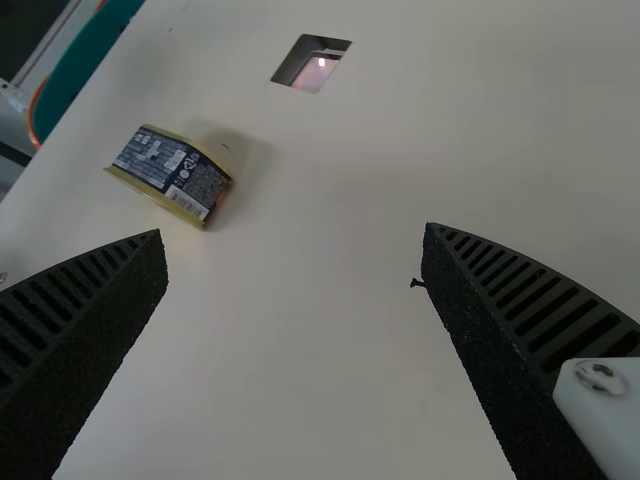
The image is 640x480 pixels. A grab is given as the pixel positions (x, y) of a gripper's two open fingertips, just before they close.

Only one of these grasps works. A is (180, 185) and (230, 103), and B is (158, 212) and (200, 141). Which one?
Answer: B

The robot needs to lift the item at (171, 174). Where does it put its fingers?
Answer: [[150, 212], [199, 136]]

